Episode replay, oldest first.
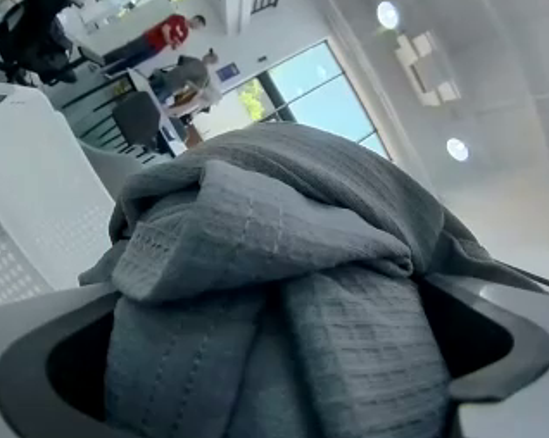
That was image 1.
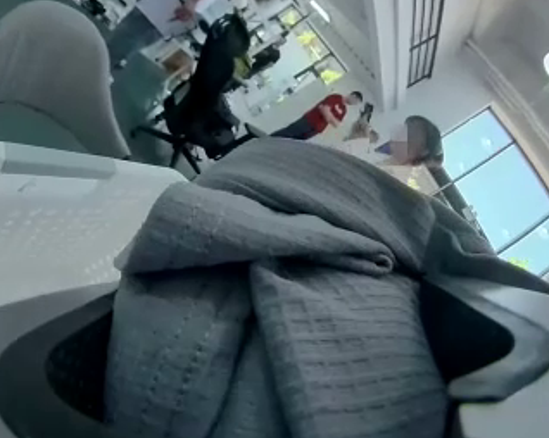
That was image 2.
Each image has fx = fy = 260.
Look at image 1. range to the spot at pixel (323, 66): 5.3 metres
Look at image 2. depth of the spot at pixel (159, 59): 2.3 metres
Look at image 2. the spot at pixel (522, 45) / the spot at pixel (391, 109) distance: 3.1 metres
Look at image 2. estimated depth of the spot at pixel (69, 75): 0.5 metres
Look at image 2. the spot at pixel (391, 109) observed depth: 4.7 metres
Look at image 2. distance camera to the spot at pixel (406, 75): 3.7 metres
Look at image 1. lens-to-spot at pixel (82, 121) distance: 2.2 metres
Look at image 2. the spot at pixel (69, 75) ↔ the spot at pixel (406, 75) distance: 4.8 metres
